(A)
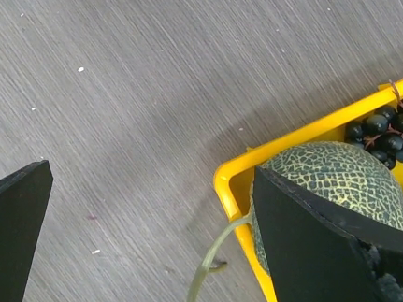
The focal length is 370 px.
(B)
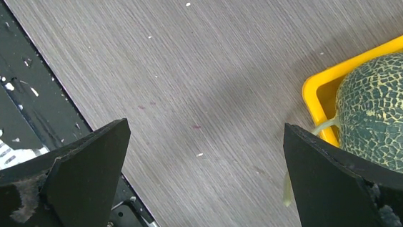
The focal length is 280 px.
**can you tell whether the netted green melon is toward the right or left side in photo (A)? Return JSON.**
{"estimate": "right"}

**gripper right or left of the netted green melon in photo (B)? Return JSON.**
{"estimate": "left"}

